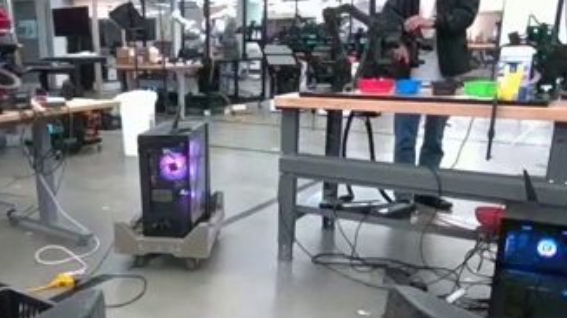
Checking: how far is the spot at (54, 225) from my camera right now? Roughly is fine. Write numbers in words.
Two hundred sixty-one centimetres
Estimate the distance between the camera and the spot at (536, 265). Roughly is fine. Write numbers in words.
One hundred ninety-two centimetres
So how far away from us is the spot at (216, 89) in this picture? Roughly is fine. Write numbers in words.
Four hundred seventy-five centimetres
Let me know the depth of the spot at (371, 280). Roughly is fine. Write numbers in words.
Two hundred thirty-seven centimetres
whether the spot at (294, 4) is farther from the viewer than the spot at (157, 169)
Return a boolean.
True
How far is the spot at (338, 284) from me, looking through this camera? Roughly is fine. Write numbers in words.
Two hundred thirty-two centimetres
